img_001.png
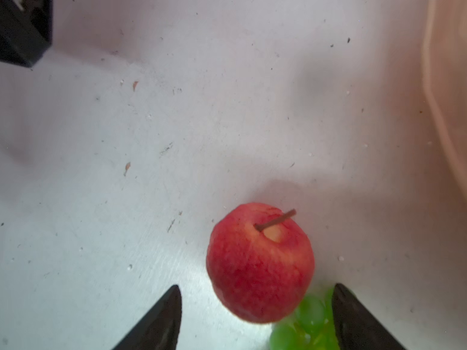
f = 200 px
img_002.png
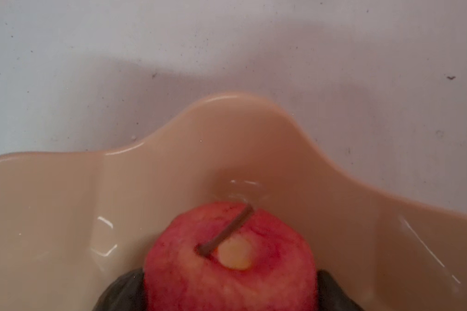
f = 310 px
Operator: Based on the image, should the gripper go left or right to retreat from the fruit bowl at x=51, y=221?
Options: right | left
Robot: right
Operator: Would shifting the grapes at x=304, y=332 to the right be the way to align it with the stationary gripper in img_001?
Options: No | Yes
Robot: No
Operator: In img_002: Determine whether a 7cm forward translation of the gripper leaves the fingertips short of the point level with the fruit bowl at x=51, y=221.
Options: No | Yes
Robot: No
